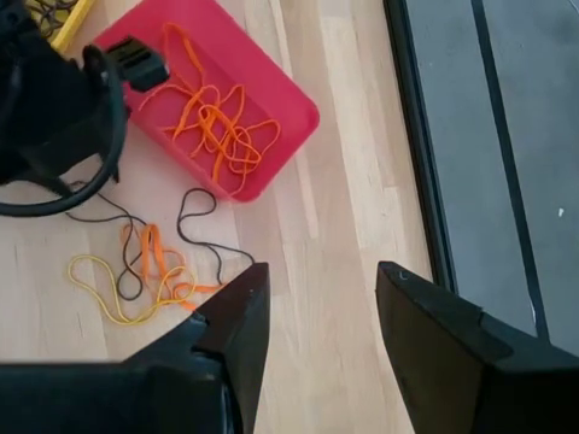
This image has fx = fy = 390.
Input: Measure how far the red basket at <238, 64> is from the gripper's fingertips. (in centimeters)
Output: 36.9 cm
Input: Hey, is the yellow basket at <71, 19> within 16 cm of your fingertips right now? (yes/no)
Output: no
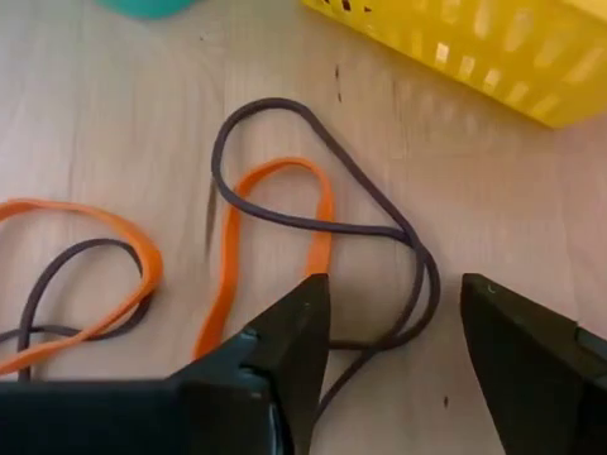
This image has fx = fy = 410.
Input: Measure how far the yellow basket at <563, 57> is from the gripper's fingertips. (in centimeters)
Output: 6.7 cm
